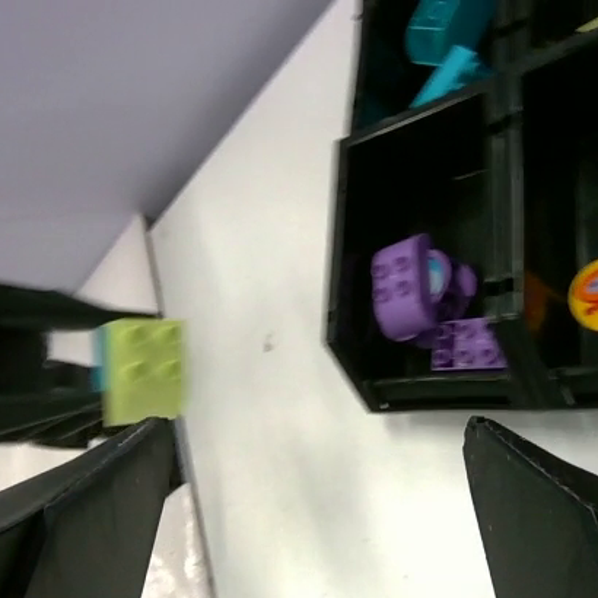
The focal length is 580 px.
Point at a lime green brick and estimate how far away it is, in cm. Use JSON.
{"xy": [143, 346], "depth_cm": 26.1}
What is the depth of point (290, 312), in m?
0.512
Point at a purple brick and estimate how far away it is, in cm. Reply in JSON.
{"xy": [464, 343], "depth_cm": 35.5}
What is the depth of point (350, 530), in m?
0.412
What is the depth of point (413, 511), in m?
0.380
